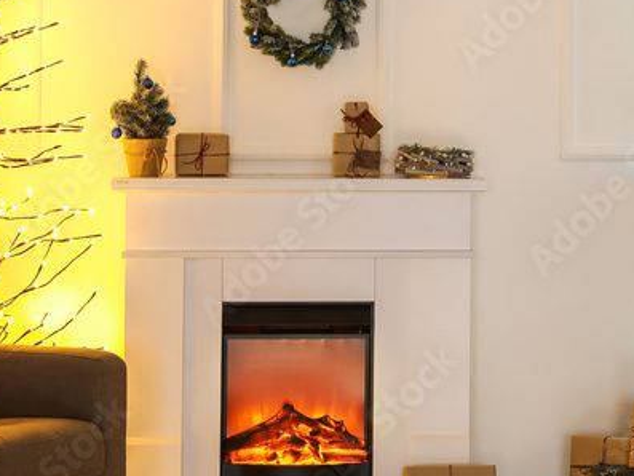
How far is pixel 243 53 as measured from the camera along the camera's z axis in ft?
16.2

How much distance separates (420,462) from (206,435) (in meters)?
0.78

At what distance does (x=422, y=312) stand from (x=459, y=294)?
151 millimetres

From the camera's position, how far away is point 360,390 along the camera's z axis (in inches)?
185

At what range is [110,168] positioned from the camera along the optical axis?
4986 mm

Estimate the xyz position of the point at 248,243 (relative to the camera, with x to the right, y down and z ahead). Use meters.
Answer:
(-0.25, 0.02, 4.67)

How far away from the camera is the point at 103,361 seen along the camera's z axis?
3981 millimetres

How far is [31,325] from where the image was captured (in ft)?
16.4

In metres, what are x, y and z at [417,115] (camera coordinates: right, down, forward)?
(0.39, -0.47, 4.92)

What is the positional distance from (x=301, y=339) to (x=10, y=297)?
3.82 feet

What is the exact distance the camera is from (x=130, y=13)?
16.3 ft

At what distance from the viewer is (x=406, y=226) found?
468 cm

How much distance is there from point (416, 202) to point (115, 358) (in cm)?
129

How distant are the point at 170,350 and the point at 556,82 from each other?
5.88 ft

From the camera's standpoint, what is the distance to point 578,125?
4886 millimetres

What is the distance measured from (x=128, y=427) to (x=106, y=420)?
72cm

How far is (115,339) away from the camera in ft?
16.4

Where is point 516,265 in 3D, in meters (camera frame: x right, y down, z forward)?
(0.78, 0.11, 4.89)
